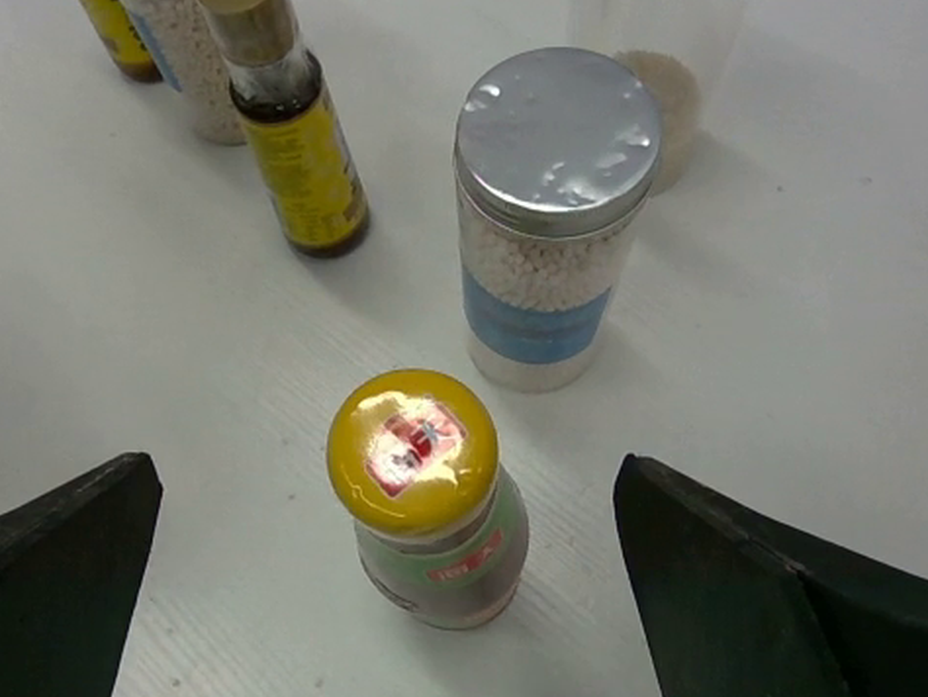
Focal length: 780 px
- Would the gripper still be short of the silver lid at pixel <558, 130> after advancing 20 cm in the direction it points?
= No
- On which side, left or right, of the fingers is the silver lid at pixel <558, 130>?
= right
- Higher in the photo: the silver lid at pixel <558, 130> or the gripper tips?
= The silver lid at pixel <558, 130>
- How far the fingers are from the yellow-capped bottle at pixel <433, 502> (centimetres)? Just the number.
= 1.3
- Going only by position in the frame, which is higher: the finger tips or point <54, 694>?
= The finger tips
